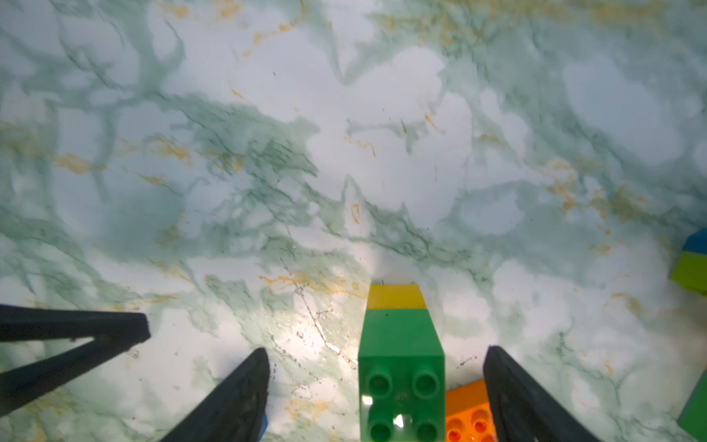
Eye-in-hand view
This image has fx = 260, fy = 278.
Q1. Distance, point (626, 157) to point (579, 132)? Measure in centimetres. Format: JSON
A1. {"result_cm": 3.3}

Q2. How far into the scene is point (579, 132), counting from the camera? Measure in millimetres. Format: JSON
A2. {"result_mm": 149}

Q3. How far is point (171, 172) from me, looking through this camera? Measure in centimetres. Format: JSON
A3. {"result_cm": 18.0}

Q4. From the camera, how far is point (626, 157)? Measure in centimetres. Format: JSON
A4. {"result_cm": 14.7}

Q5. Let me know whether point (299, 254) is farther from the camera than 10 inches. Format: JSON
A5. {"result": false}

